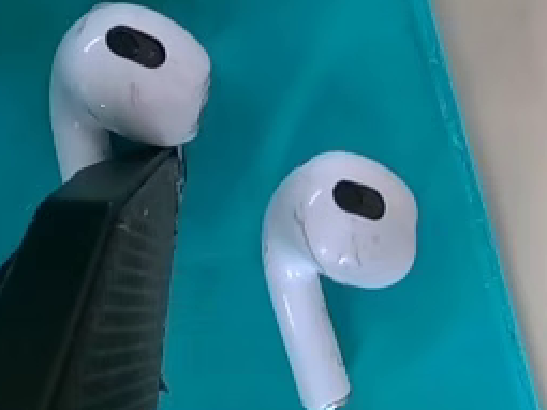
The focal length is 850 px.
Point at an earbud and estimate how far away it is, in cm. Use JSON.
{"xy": [342, 215], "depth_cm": 9.9}
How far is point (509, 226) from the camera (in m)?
0.12
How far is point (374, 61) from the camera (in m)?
0.12
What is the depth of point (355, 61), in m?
0.12
